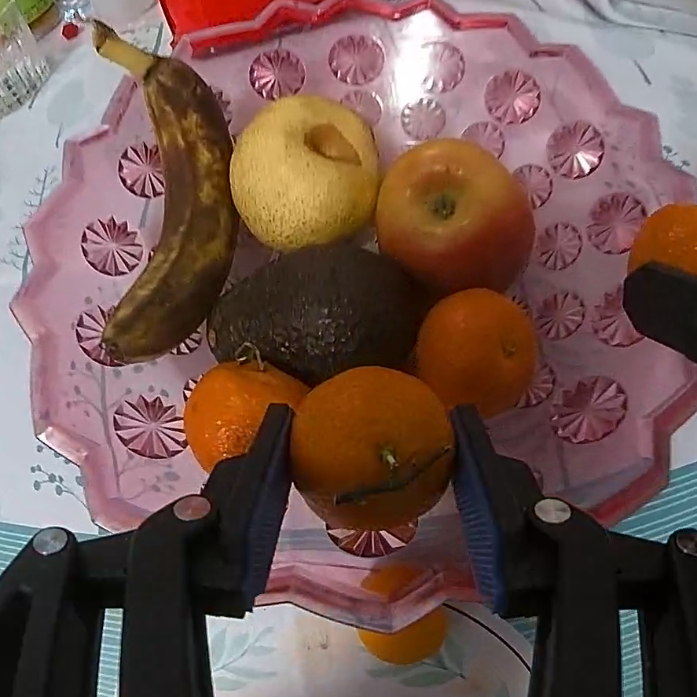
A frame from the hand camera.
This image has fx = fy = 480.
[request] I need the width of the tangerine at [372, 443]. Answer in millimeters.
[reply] 36 mm
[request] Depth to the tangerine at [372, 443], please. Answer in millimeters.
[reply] 98 mm
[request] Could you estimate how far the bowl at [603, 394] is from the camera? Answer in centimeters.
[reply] 15.5 cm
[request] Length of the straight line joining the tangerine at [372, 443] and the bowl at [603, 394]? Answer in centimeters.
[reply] 10.2 cm
